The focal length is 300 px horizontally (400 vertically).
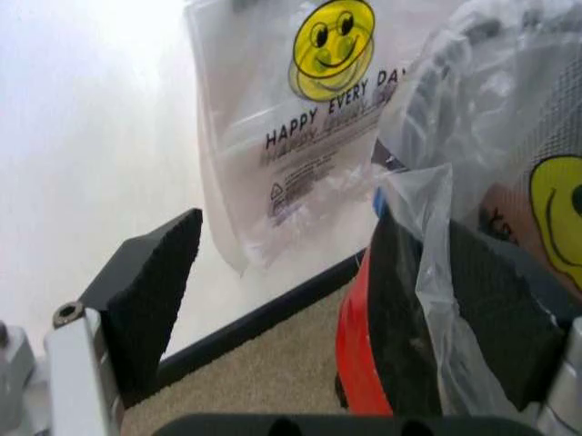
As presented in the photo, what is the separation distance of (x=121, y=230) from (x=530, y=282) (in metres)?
0.405

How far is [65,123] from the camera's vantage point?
299 millimetres

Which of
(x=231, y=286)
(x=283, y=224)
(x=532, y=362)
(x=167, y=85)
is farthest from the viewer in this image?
(x=231, y=286)

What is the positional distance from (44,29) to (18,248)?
7.50 inches

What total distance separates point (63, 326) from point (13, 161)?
0.325 m

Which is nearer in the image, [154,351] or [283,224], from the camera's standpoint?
[154,351]

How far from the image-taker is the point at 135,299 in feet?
0.270

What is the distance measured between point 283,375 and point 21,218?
0.408 metres

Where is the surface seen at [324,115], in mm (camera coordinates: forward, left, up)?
(366, -43, 96)

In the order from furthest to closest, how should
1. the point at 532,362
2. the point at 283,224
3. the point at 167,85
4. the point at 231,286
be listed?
1. the point at 231,286
2. the point at 283,224
3. the point at 167,85
4. the point at 532,362

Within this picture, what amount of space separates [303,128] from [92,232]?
27.6cm

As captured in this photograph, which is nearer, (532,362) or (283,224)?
(532,362)

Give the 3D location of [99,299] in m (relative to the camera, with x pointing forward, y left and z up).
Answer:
(0.077, 0.050, -0.016)

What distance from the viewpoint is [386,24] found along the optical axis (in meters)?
0.356

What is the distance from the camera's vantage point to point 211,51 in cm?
26.0

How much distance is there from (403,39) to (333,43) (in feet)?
0.306

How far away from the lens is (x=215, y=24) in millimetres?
254

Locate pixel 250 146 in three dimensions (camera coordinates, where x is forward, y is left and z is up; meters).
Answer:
(0.332, 0.044, 0.061)

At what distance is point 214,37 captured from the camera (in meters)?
0.257

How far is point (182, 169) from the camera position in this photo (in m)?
0.370

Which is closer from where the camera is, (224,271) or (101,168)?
(101,168)

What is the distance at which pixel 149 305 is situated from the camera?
89 millimetres

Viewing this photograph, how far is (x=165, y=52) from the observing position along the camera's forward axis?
0.308m
